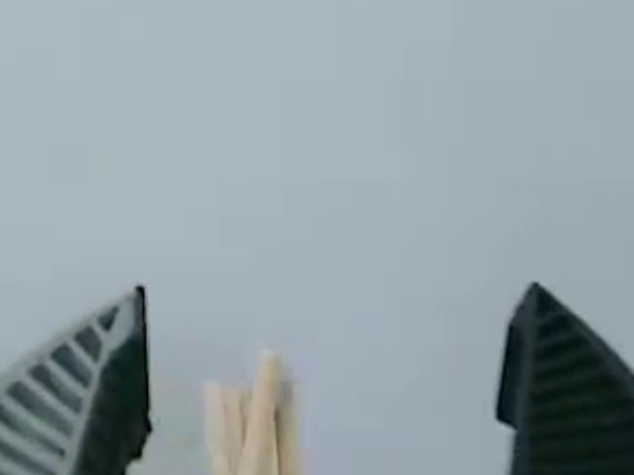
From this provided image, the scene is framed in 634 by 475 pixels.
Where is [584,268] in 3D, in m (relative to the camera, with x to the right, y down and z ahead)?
(0.123, 0.014, 0.450)

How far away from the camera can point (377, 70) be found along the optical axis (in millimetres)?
383

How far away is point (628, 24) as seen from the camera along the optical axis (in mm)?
399

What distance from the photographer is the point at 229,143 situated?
0.383 meters

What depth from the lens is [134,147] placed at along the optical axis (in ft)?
1.228

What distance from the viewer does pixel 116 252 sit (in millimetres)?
394

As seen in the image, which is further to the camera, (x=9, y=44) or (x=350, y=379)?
(x=350, y=379)

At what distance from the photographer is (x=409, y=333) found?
44.5 centimetres

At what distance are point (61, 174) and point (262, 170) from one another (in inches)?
3.23

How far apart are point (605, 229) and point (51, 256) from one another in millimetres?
247

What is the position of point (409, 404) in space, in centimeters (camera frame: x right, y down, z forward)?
(4.3, 7.9, 46.3)

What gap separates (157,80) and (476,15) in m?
0.132

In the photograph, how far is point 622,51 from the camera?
15.91 inches

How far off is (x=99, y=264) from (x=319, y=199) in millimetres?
97

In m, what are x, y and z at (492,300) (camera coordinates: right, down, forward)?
(0.081, 0.028, 0.447)

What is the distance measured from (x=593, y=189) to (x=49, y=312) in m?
0.245

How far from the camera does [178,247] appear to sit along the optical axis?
400 millimetres

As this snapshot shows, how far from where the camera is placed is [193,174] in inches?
15.18

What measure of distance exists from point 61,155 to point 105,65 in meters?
0.041
